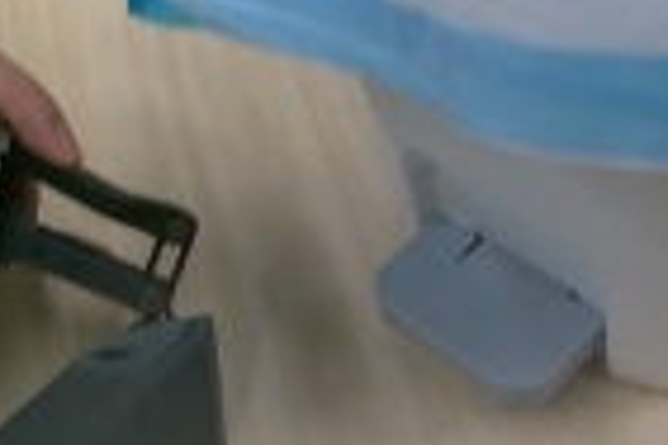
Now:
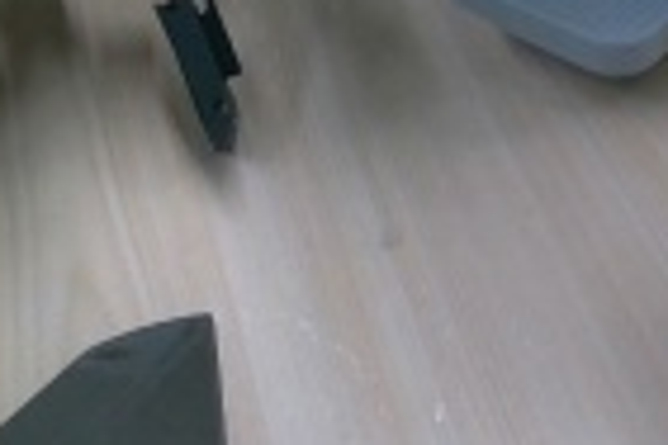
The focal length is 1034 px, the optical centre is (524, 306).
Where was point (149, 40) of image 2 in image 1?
[117, 321]
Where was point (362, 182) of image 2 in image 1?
out of view
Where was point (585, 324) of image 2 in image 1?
out of view
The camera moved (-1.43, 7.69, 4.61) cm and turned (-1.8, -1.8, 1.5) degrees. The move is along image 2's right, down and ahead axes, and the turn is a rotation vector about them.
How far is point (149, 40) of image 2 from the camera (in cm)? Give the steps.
Match in image 1: (117, 321)
Lens distortion: small
Without the rotation = (117, 321) rotated by (1.8, 1.8, -1.5) degrees = (154, 299)
Parallax in y = 299 − 40 = 259 px
Pixels from centre = 299 − 306 = -7 px
Depth = (focal length × move down − pixels from centre × move ahead) / parallax = (1034 × 7.69 − (-7) × 4.61) / 259 = (7951.46 − (-32.27)) / 259 = 7983.73 / 259 = 30.8 cm
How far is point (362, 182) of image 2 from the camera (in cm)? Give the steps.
Match in image 1: out of view, so can't triangulate
Estimated depth ≈ 27.3 cm
